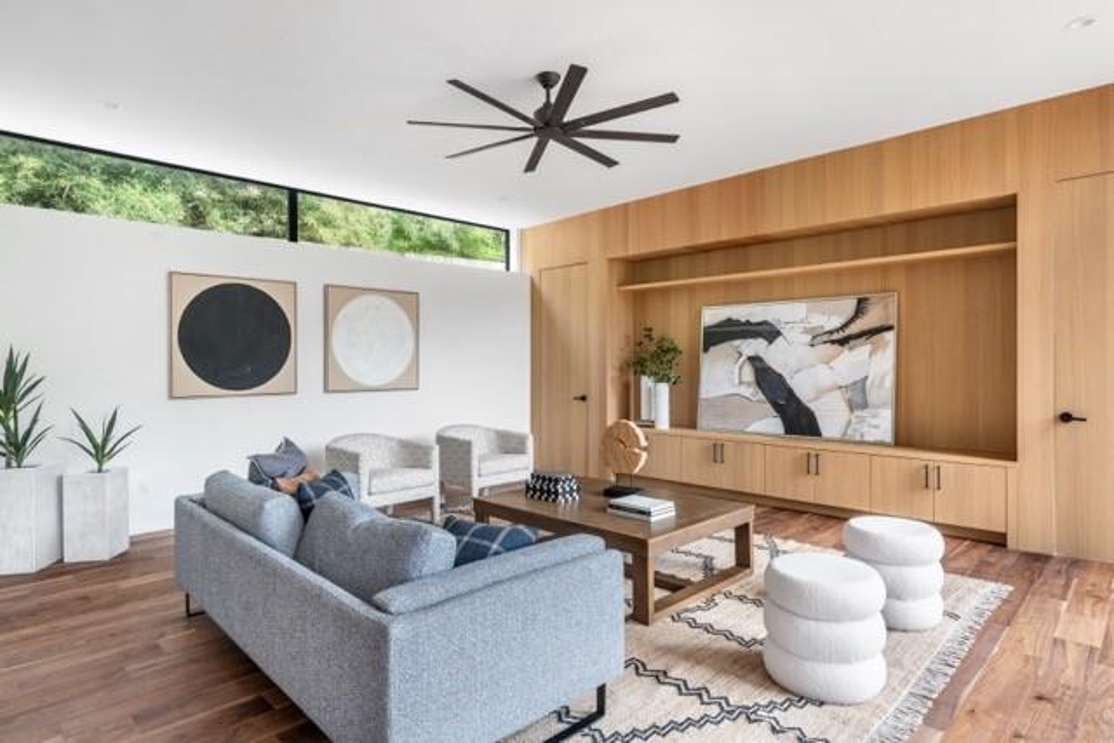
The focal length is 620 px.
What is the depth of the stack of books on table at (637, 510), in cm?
327.3
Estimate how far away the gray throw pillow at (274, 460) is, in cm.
303.1
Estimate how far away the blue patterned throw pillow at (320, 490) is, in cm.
267.6
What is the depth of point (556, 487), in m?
3.686
